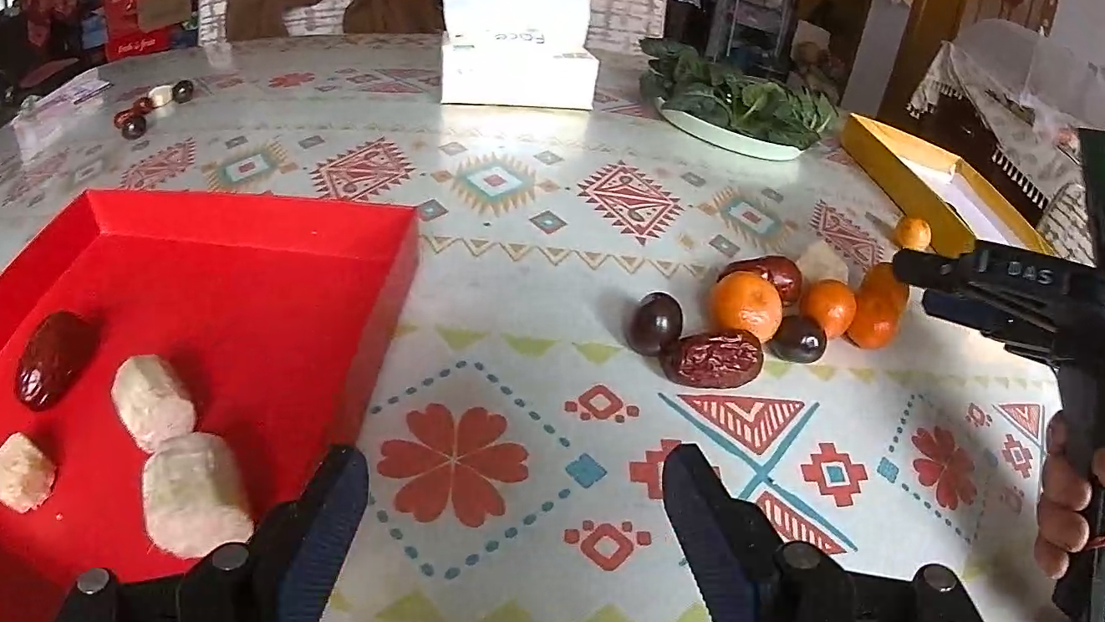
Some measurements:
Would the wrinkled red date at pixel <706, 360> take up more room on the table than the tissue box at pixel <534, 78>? no
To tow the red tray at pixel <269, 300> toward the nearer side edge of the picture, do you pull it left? yes
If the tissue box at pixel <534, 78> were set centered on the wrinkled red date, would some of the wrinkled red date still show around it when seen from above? no
